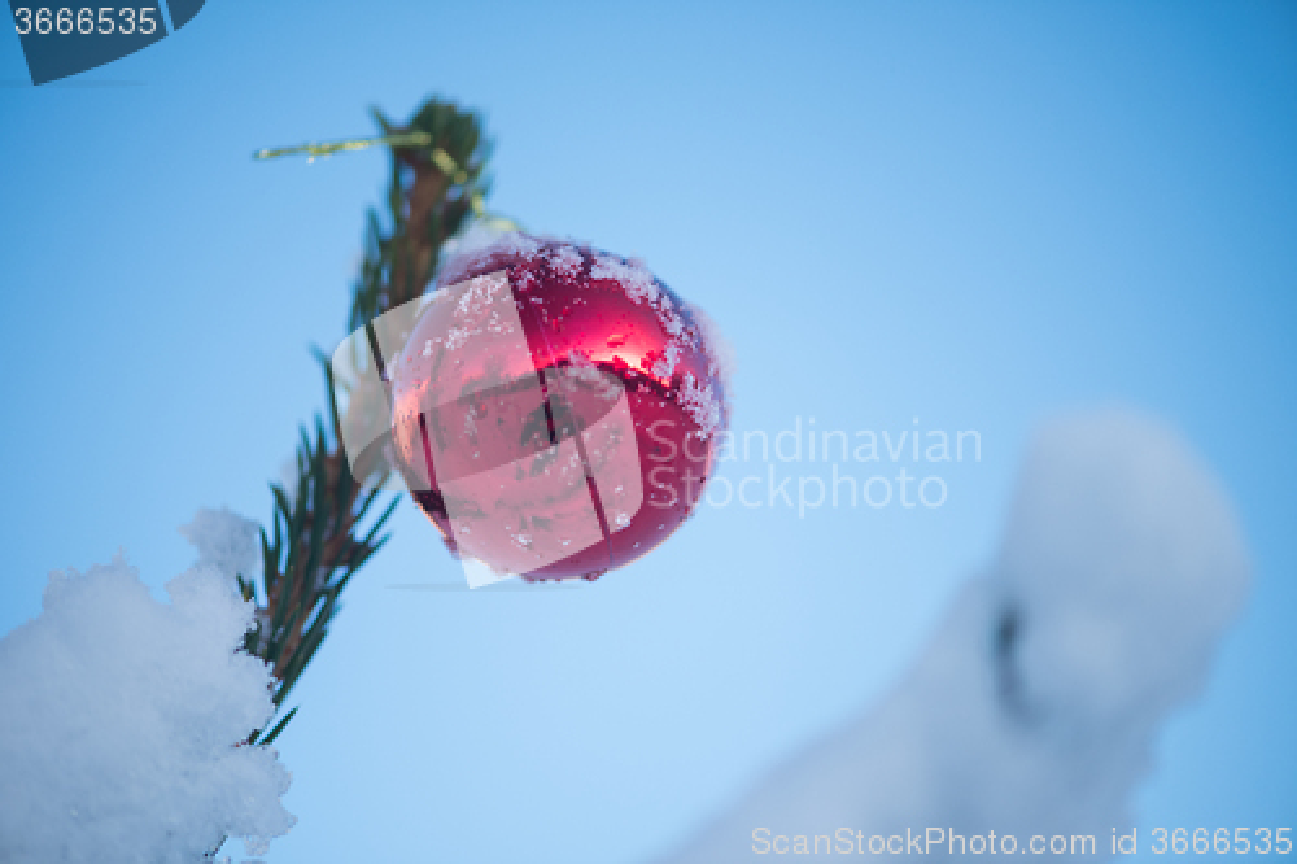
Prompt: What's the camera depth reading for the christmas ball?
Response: Maybe 11.2 cm.

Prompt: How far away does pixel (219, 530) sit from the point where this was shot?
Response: Roughly 13.1 cm.

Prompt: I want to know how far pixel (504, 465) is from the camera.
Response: Roughly 11.3 cm.

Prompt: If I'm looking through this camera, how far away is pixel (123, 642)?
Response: Close to 11.2 cm.

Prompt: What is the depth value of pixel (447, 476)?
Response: I'd say 11.6 cm.

